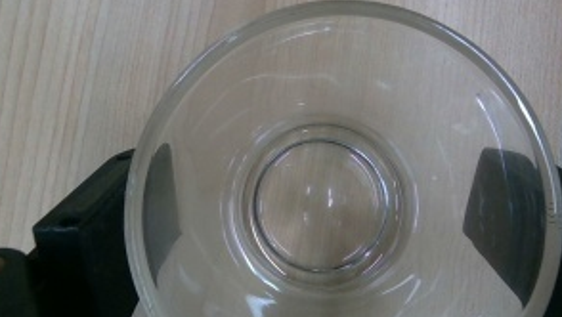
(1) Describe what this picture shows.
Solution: A clear, round, open container is seen from above on a light wood-grain surface, with dark gripper fingers on either side of it.
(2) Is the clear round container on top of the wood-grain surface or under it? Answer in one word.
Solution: On
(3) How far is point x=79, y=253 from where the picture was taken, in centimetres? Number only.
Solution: 6.6
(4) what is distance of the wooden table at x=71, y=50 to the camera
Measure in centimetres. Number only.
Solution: 16.7
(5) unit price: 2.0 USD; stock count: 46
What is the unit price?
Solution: The unit price is 2.0 USD.
